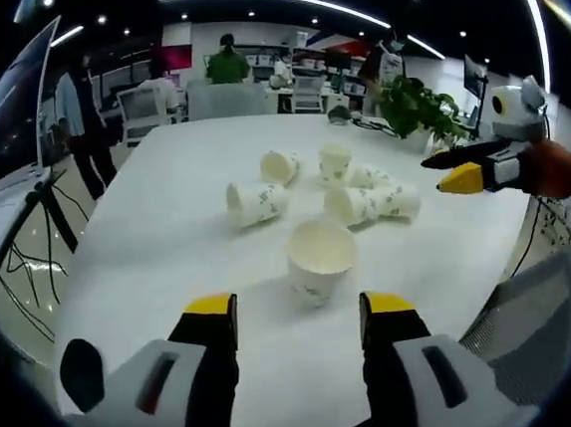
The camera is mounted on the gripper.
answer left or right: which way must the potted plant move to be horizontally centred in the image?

left

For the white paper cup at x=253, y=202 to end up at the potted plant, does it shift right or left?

right

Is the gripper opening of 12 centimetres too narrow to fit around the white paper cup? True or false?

false

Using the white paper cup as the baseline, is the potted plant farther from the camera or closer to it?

farther

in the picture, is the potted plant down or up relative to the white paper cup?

up

